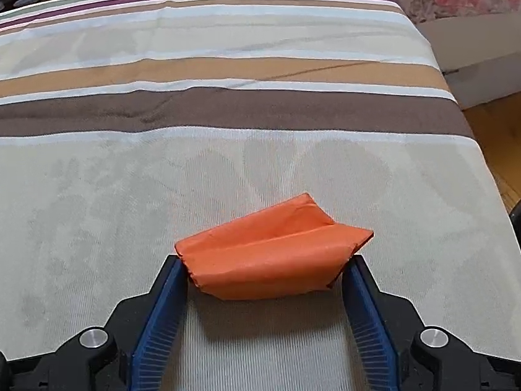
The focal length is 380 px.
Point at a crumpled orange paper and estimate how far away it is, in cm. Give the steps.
Pixel: (275, 251)
Opposite edges: (195, 285), (353, 226)
Span in the image = √((353 − 195)² + (285 − 226)²) = 169 px
Actual span ≈ 5.0 cm
Distance from the camera = focal length × actual span ÷ span in the image = 380 × 5.0 ÷ 169 = 11.2 cm
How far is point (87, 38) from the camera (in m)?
0.243
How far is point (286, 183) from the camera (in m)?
0.157
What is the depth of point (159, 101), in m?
0.192
